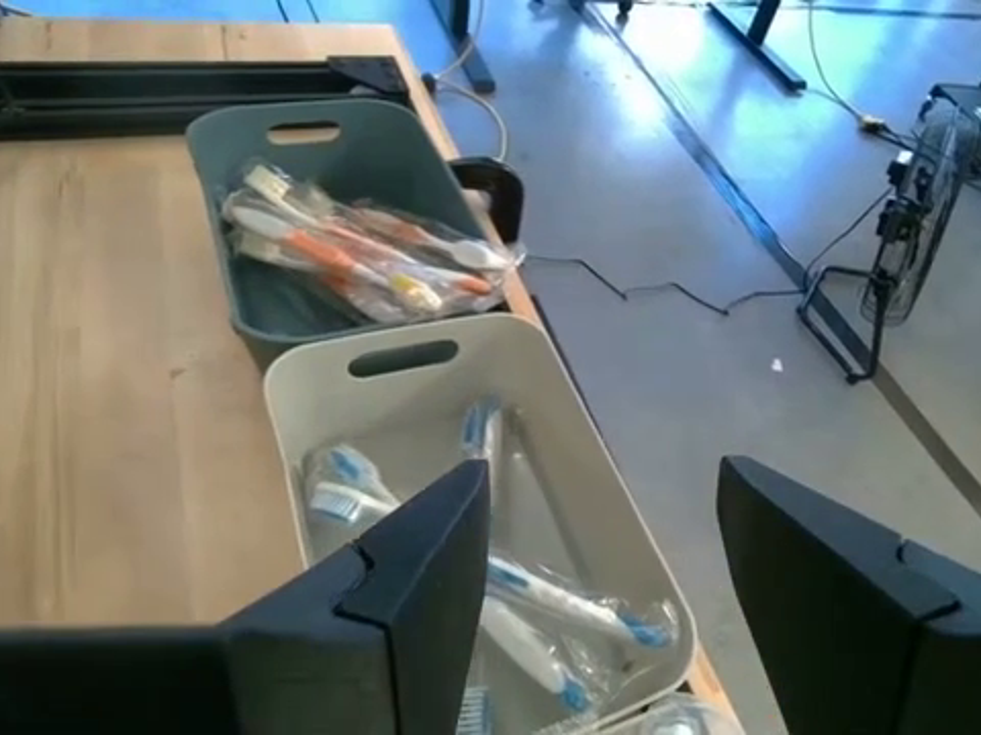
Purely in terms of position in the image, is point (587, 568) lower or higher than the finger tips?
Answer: Point (587, 568) is lower in the image.
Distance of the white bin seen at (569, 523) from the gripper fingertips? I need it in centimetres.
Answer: I estimate 24.3 centimetres.
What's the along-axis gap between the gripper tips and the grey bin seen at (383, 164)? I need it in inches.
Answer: 15.1 inches more.
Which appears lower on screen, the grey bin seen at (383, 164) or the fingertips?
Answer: The fingertips are lower in the shot.
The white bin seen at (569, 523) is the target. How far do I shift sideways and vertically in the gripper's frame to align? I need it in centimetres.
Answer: You'd move 0.2 centimetres to the left and 14.2 centimetres down.
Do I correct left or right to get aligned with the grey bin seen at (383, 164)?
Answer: Pretty sure it's left.
